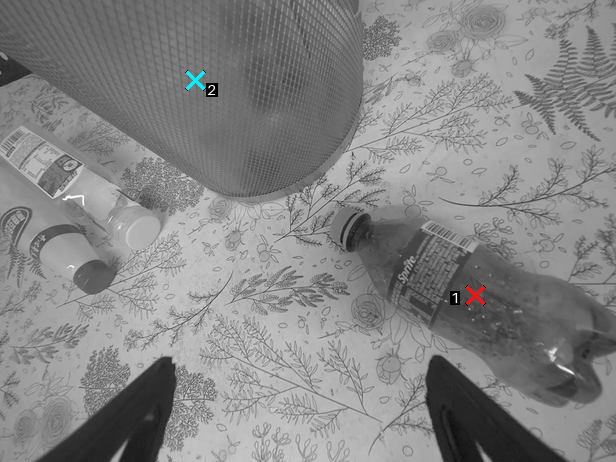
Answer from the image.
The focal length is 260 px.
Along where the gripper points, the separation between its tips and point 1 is 4.6 centimeters.
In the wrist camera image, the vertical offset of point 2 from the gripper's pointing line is 9.0 centimeters up.
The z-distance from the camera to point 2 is 13.5 centimeters.
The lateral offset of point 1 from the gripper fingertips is 9.6 centimeters to the right.
